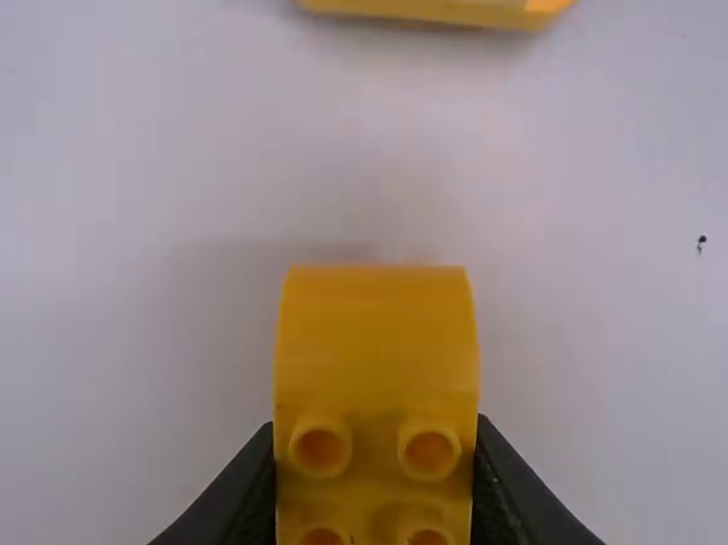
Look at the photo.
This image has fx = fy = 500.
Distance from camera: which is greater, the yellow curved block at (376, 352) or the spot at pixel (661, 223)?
the spot at pixel (661, 223)
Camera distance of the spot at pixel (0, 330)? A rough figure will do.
12 centimeters
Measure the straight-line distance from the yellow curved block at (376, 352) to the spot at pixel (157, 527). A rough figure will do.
9 centimeters
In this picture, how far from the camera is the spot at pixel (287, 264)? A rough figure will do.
11 centimeters
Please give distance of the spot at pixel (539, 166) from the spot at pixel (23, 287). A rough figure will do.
12 centimeters
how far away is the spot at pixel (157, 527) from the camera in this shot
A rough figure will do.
12 centimeters
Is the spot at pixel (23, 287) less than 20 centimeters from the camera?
yes
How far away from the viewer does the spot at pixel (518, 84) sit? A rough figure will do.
10 centimeters
